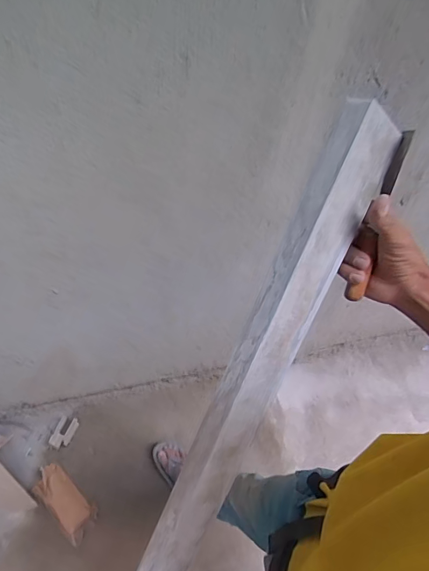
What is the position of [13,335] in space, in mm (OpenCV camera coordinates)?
(-503, 127, 921)

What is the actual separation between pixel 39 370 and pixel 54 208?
588mm

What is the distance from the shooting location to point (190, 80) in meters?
0.617

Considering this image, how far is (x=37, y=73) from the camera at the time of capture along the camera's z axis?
540 mm

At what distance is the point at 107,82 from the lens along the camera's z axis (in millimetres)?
576

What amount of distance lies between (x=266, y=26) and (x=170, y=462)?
46.98 inches

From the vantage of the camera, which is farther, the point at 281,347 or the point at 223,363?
the point at 223,363

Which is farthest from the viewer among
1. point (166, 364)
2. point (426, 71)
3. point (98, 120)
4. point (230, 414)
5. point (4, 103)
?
point (166, 364)

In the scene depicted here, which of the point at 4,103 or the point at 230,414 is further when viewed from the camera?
the point at 4,103

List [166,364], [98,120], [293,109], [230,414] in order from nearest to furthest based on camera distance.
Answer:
1. [230,414]
2. [98,120]
3. [293,109]
4. [166,364]

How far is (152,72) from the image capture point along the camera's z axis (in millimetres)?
587

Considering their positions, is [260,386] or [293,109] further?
[293,109]

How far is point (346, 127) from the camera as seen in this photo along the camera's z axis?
2.648 feet

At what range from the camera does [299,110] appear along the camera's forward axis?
742 millimetres

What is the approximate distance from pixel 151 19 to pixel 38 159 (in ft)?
0.844

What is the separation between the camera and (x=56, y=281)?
830 millimetres

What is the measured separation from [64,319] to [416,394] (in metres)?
1.400

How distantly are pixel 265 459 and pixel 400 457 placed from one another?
3.683 ft

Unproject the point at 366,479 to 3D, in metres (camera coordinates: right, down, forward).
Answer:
(0.155, 0.202, 0.403)

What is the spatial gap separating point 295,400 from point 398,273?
1.186m

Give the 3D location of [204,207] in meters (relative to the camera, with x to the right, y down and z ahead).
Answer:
(-0.023, -0.154, 0.809)

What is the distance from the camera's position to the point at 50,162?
0.625 meters

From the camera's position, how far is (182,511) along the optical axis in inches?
16.19
